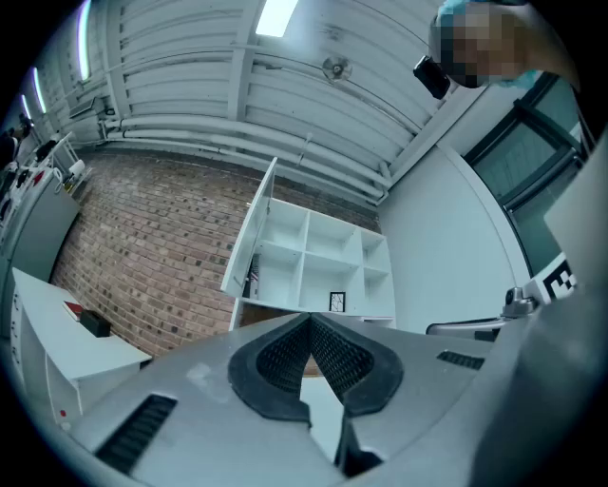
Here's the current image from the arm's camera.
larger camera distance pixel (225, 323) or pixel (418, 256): pixel (418, 256)
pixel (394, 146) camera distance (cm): 133.7
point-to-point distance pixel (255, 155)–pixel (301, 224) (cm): 92.4
